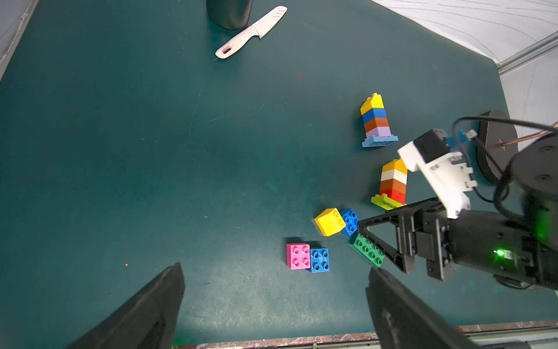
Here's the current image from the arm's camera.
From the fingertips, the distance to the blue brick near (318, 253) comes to 23.1 centimetres.
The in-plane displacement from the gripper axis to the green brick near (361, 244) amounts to 14.3 centimetres right and 16.4 centimetres down.
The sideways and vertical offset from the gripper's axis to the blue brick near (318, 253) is 6.6 centimetres right and 15.9 centimetres down.
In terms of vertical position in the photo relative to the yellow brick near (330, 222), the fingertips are further down.
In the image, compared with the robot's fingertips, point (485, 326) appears lower.
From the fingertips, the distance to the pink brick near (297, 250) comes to 21.3 centimetres.
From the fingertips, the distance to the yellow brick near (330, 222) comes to 23.5 centimetres.
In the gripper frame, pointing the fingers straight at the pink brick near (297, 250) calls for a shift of 3.2 centimetres right and 14.7 centimetres down.
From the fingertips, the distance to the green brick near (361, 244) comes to 28.1 centimetres.
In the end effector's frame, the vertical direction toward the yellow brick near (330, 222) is down.
